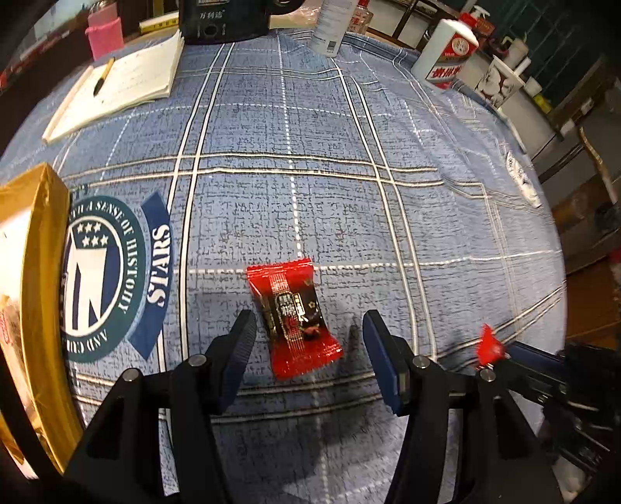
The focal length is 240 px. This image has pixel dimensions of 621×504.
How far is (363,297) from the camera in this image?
0.14 meters

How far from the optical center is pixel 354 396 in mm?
120

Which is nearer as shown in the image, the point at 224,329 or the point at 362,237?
the point at 224,329

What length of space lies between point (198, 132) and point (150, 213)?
0.08m

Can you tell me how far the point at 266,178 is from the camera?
0.516 ft

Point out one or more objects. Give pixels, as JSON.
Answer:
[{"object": "pink cup", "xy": [104, 35]}, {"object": "gold box", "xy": [42, 279]}, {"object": "pen", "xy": [99, 85]}]

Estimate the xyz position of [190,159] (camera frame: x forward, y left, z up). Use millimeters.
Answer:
(149, 86, 70)

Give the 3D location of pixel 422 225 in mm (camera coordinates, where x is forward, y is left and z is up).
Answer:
(176, -92, 24)

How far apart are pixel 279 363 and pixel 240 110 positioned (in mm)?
200

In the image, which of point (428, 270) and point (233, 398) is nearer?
point (233, 398)

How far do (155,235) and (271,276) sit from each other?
0.259 feet

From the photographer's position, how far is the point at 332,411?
4.52 inches

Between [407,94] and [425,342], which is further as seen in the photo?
[407,94]

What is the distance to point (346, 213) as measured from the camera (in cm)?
16.1

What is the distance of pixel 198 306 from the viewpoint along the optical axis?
0.391ft

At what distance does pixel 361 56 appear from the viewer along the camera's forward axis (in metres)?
0.28

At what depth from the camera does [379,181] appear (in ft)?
0.59

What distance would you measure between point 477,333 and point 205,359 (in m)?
0.20
